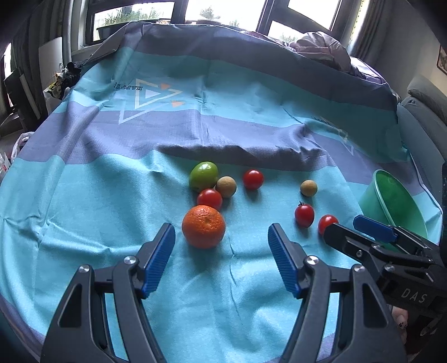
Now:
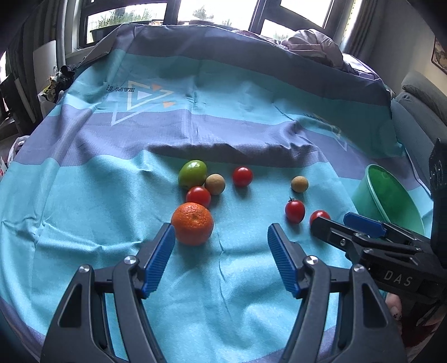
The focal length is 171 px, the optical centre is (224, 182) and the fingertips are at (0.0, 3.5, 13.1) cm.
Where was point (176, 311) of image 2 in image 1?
[186, 315]
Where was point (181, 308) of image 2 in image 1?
[191, 312]
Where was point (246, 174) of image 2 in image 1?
[257, 177]
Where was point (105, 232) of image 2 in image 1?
[113, 234]
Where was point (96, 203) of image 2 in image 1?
[103, 203]
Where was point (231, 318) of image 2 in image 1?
[242, 321]
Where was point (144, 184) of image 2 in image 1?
[154, 185]
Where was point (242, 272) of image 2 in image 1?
[252, 275]
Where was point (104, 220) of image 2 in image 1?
[112, 221]
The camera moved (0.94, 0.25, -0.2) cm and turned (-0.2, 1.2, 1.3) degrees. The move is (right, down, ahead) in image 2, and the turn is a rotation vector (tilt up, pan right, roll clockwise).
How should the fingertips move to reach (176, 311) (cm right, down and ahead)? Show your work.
In image 1: (186, 315)
Lens distortion: too large to triangulate
Estimated depth ≈ 11.4 cm
Right of the camera ≈ -4.2 cm
Down from the camera ≈ 11.2 cm
From the fingertips = (right, down, depth) - fingertips = (-4.2, 11.2, 11.4) - (0.0, 3.5, 13.1) = (-4.2, 7.7, -1.7) cm
If I closed now, would that point be between the fingertips? no
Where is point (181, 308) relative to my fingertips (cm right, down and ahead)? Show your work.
In image 1: (191, 312)
Lens distortion: too large to triangulate
Estimated depth ≈ 11.8 cm
Right of the camera ≈ -3.8 cm
Down from the camera ≈ 11.1 cm
From the fingertips = (right, down, depth) - fingertips = (-3.8, 11.1, 11.8) - (0.0, 3.5, 13.1) = (-3.8, 7.6, -1.3) cm
If I closed now, would that point be between the fingertips? no
